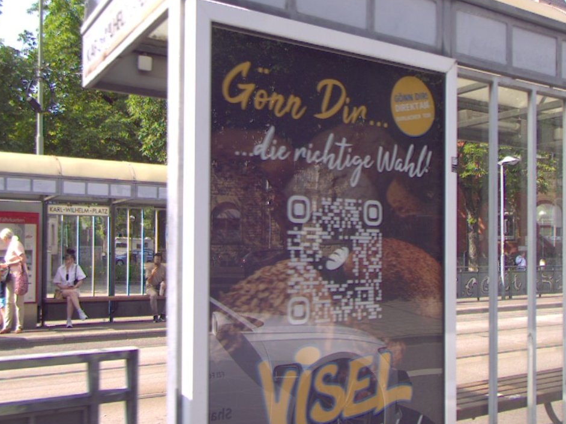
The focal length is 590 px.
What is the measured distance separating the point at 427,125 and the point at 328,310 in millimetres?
918

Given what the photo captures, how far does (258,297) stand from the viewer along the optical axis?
218 cm

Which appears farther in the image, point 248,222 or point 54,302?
point 54,302

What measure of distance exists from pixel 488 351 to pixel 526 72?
5976 millimetres

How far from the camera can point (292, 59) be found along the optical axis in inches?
90.6

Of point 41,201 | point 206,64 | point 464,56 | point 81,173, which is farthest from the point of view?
point 41,201

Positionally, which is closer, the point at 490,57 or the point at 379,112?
the point at 379,112

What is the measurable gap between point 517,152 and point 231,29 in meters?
1.70

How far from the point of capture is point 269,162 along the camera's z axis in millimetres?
2247

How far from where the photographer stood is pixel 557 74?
3.24m

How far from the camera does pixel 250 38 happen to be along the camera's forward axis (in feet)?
7.00

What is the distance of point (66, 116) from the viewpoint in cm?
2301

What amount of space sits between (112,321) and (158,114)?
8291 millimetres

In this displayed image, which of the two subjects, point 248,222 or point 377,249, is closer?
point 248,222

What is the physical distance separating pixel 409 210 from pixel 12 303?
28.1 ft

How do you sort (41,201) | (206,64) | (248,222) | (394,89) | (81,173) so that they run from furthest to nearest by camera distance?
(41,201), (81,173), (394,89), (248,222), (206,64)

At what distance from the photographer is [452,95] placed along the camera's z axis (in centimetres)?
274

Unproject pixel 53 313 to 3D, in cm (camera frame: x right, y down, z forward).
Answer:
(-485, 207, 1220)

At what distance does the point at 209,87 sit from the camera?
2053 mm

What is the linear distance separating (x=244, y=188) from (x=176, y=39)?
1.81 ft

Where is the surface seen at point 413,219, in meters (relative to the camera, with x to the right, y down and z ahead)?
(0.57, 0.04, 2.63)

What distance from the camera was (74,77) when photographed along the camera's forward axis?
3143 mm

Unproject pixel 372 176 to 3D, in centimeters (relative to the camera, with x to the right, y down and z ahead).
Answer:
(38, -14, 252)
